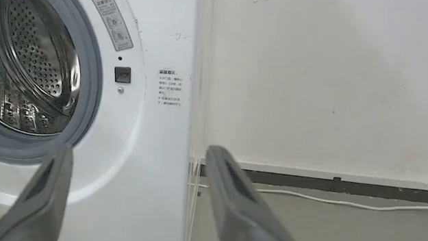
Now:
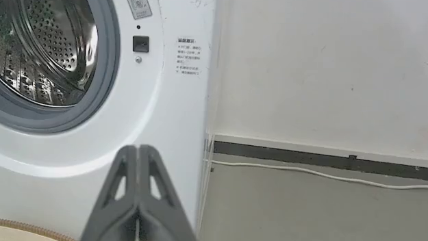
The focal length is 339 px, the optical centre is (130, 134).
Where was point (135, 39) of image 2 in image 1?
[117, 70]
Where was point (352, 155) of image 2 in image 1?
[336, 177]
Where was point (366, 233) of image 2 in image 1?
out of view
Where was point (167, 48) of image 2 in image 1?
[149, 79]
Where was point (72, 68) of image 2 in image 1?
[57, 93]
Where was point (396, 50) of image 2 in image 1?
[375, 74]
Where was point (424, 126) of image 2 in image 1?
[405, 147]
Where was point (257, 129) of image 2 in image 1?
[242, 153]
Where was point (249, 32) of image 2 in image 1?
[232, 58]
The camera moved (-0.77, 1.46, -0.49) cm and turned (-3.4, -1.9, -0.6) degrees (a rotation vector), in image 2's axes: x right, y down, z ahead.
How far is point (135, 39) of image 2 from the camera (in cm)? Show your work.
In image 1: (117, 70)
Lens distortion: small
Without the rotation = (117, 70) rotated by (3.4, 1.9, 0.6) degrees = (129, 49)
Shift in y = 49 − 39 = 10 px
Pixels from centre = 49 − 134 = -85 px
Depth = (focal length × move down − pixels from centre × move ahead) ÷ shift = (339 × 1.46 − (-85) × (-0.49)) ÷ 10 = (494.94 − 41.65) ÷ 10 = 453.29 ÷ 10 = 45.3 cm
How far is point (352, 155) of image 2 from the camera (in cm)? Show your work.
In image 1: (336, 177)
Lens distortion: small
Without the rotation = (336, 177) rotated by (3.4, 1.9, 0.6) degrees = (350, 160)
Shift in y = 160 − 155 = 5 px, too small to triangulate
Estimated depth ≈ 95.8 cm
